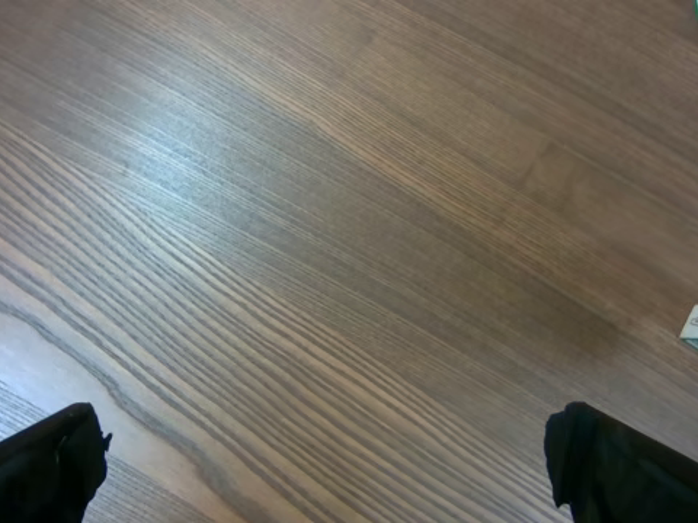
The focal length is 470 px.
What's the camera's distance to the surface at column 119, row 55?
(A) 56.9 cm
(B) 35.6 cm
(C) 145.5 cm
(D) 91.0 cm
B
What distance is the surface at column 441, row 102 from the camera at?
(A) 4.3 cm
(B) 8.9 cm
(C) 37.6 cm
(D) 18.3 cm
C
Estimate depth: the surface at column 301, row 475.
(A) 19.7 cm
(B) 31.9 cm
B
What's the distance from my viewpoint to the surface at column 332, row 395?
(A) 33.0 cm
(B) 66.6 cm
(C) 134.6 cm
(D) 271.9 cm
A
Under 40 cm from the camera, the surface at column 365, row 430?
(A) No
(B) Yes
B
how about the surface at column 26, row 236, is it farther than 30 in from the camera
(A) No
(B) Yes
A
